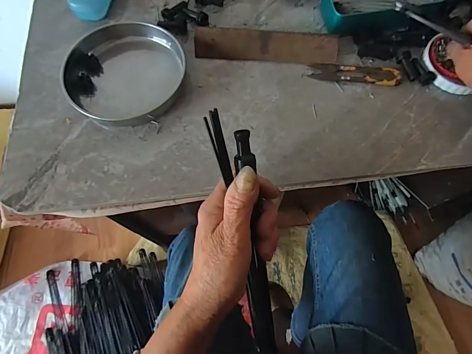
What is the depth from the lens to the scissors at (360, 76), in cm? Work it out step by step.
Opposite edges: (308, 71), (402, 77)
Actual size parallel to the image plane ≈ 11.9 cm
Size in the image = √((402 − 308)² + (77 − 71)²) = 94 px
Focal length ≈ 320 px
Distance = focal length × actual size / size in the image = 320 × 11.9 / 94 = 40.5 cm
